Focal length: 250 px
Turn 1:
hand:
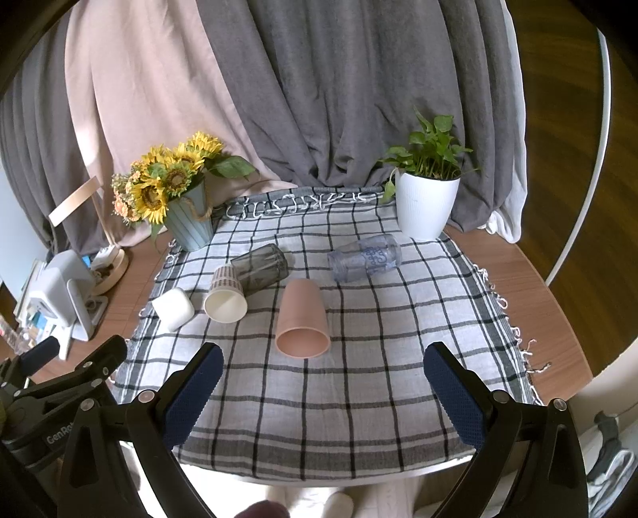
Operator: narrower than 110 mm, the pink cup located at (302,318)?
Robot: Yes
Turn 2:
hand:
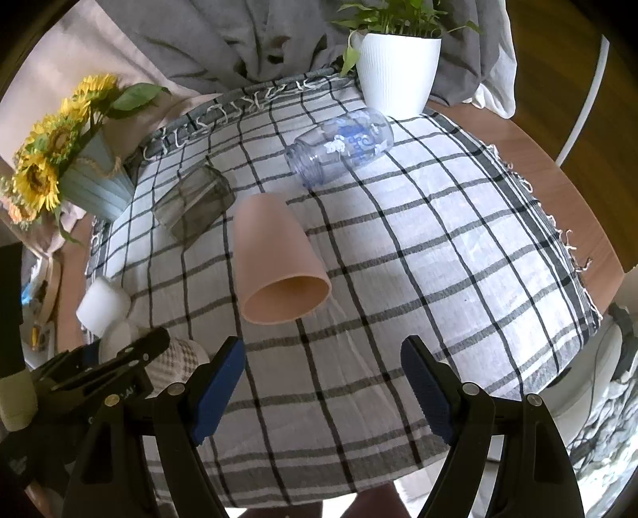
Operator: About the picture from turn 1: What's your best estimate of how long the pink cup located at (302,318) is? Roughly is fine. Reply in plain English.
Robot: Maybe 123 mm.
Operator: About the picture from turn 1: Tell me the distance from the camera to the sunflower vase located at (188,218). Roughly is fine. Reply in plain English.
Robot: Approximately 505 mm.
